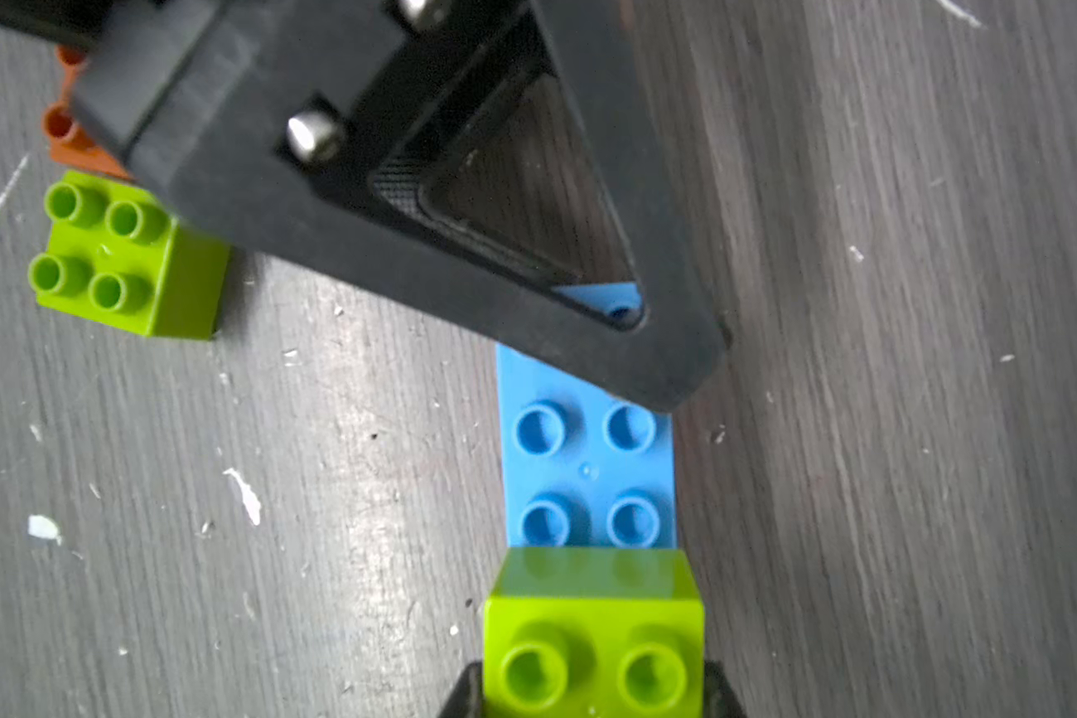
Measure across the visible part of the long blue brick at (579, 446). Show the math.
Actual span ≈ 3.1 cm
Edge pixels: (503, 450), (670, 443)
Span in pixels = √((670 - 503)² + (450 - 443)²) = 167 px
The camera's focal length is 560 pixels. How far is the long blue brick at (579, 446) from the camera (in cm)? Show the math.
Distance from the camera = focal length · actual span / span in pixels = 560 · 3.1 / 167 = 10.4 cm
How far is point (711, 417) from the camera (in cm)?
13.9
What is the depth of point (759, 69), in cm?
14.0
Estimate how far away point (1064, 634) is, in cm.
13.1
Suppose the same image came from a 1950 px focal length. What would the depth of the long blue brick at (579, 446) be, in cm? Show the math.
Distance from the camera = focal length · actual span / span in pixels = 1950 · 3.1 / 167 = 36.2 cm
